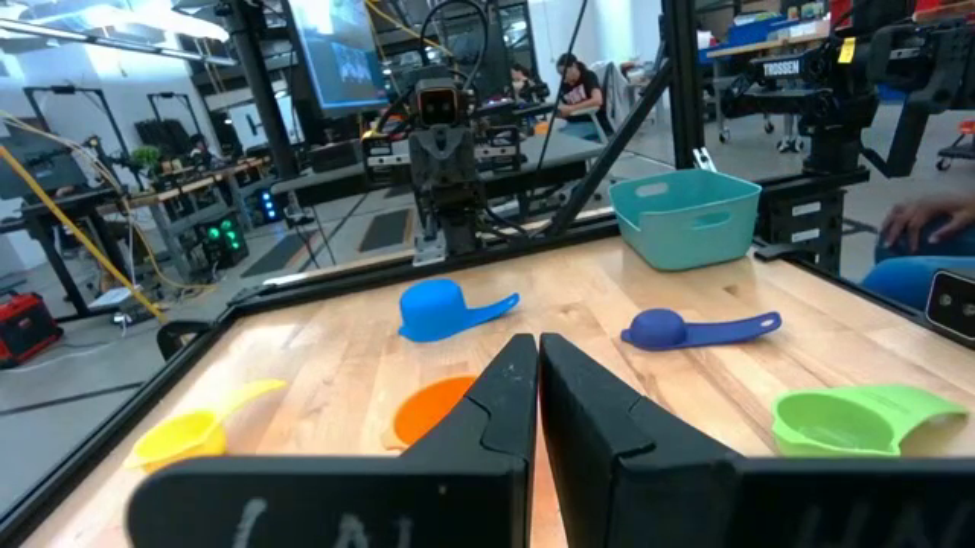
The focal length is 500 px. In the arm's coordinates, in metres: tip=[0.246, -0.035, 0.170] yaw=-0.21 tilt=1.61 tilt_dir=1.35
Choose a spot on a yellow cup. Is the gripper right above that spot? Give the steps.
Yellow cup: pixel (188, 436)
Going straight down, the gripper lands: below the picture
Offset right in the picture ≈ -0.308 m
Offset up in the picture ≈ 0.261 m
Picture right, in the arm's axes = (cos(yaw), sin(yaw)) = (cos(-0.21), sin(-0.21)) = (0.978, -0.208)
Picture up, in the arm's axes = (-sin(yaw), cos(yaw)) = (0.208, 0.978)
Move = offset right * picture right + offset up * picture up = -0.308 * (0.978, -0.208) + 0.261 * (0.208, 0.978) = (-0.247, 0.319) m
Target = tip + move = (0.246, -0.035) + (-0.247, 0.319) = (-0.001, 0.284) m
Distance to move = sqrt((-0.247)^2 + 0.319^2) = 0.403 m
Lined up (within 0.02 m)? 0.403 >= 0.02, so no
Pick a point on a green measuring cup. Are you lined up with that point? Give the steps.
Green measuring cup: pixel (838, 420)
Going straight down, the gripper lands: below the picture
Offset right in the picture ≈ 0.170 m
Offset up in the picture ≈ 0.154 m
Picture right, in the arm's axes = (cos(yaw), sin(yaw)) = (cos(-0.21), sin(-0.21)) = (0.978, -0.208)
Picture up, in the arm's axes = (-sin(yaw), cos(yaw)) = (0.208, 0.978)
Move = offset right * picture right + offset up * picture up = 0.170 * (0.978, -0.208) + 0.154 * (0.208, 0.978) = (0.198, 0.115) m
Target = tip + move = (0.246, -0.035) + (0.198, 0.115) = (0.444, 0.080) m
Distance to move = sqrt(0.198^2 + 0.115^2) = 0.229 m
Lined up (within 0.02 m)? 0.229 >= 0.02, so no
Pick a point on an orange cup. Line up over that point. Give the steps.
Orange cup: pixel (428, 405)
Going straight down, the gripper lands: below the picture
Offset right in the picture ≈ -0.083 m
Offset up in the picture ≈ 0.212 m
Picture right, in the arm's axes = (cos(yaw), sin(yaw)) = (cos(-0.21), sin(-0.21)) = (0.978, -0.208)
Picture up, in the arm's axes = (-sin(yaw), cos(yaw)) = (0.208, 0.978)
Move = offset right * picture right + offset up * picture up = -0.083 * (0.978, -0.208) + 0.212 * (0.208, 0.978) = (-0.037, 0.225) m
Target = tip + move = (0.246, -0.035) + (-0.037, 0.225) = (0.209, 0.190) m
Distance to move = sqrt((-0.037)^2 + 0.225^2) = 0.228 m
Lined up already (within 0.02 m)? 0.228 >= 0.02, so no
